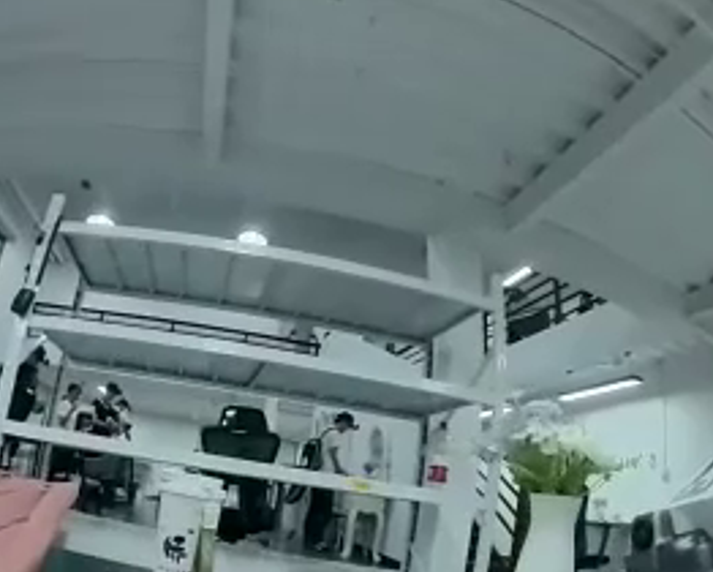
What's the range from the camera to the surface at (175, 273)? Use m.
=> 1.87
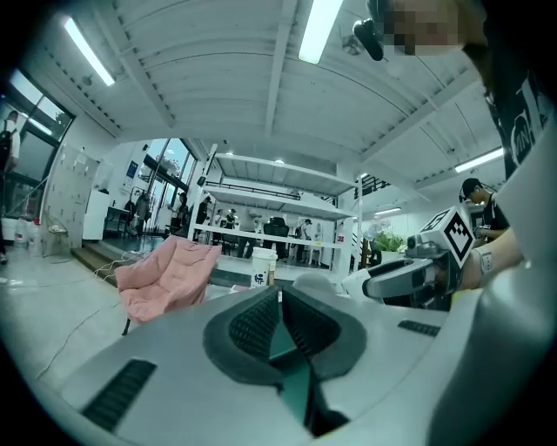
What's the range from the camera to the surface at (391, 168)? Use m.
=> 2.44
